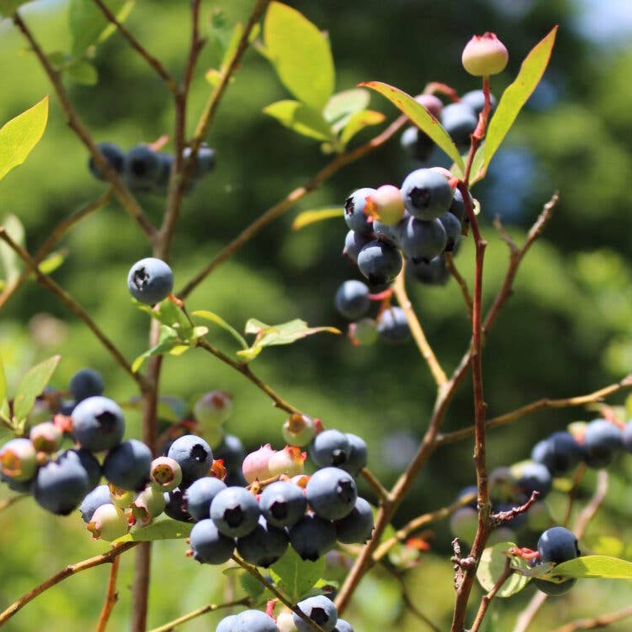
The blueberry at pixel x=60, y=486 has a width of 12mm.
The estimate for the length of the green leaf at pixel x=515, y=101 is 42mm.
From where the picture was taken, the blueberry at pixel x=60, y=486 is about 287mm away.
